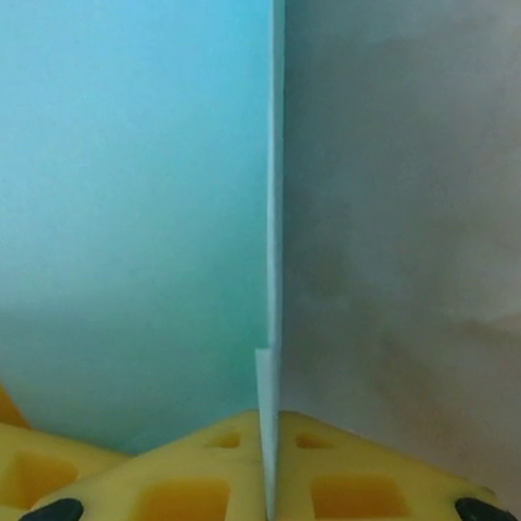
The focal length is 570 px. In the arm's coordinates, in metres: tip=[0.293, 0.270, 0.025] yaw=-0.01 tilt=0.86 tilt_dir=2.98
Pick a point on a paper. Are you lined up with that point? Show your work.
Paper: at (64, 132)
Spot straight below the gripper: (330, 405)
Error right in the image: about -0.029 m
Error up in the image: about 0.048 m
Image right, in the arm's axes = (cos(yaw), sin(yaw)) = (cos(-0.01), sin(-0.01)) = (1.000, -0.010)
Image up, in the arm's axes = (-sin(yaw), cos(yaw)) = (0.010, 1.000)
Move = error right * image right + error up * image up = -0.029 * (1.000, -0.010) + 0.048 * (0.010, 1.000) = (-0.029, 0.048) m
Target = tip + move = (0.293, 0.270) + (-0.029, 0.048) = (0.264, 0.318) m
Distance to move = sqrt((-0.029)^2 + 0.048^2) = 0.056 m
Lined up (within 0.02 m)? 0.056 >= 0.02, so no
